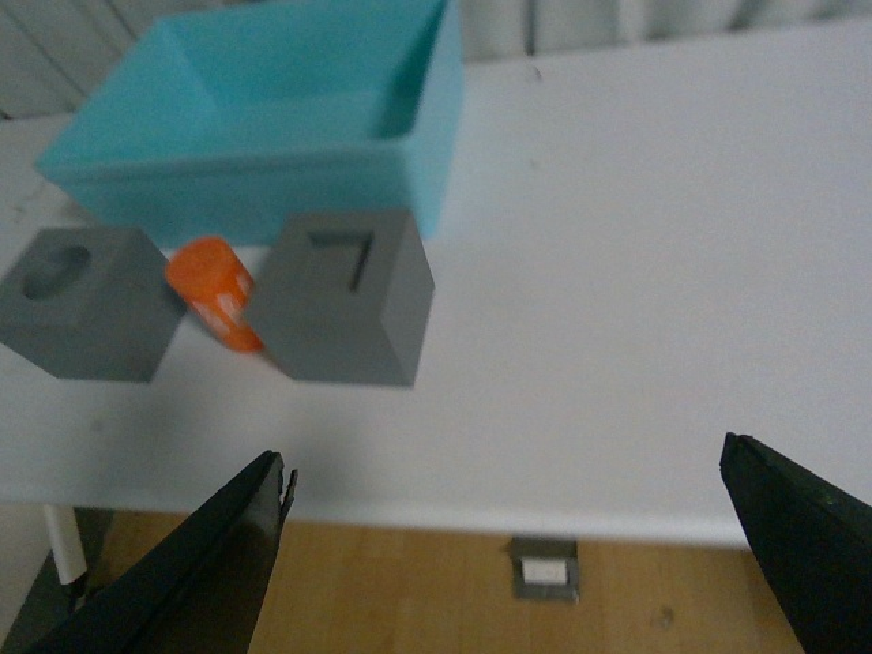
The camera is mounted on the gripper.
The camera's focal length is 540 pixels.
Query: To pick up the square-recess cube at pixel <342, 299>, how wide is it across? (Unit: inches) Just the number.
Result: 4.8
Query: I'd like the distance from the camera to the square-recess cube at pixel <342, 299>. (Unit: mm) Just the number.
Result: 321
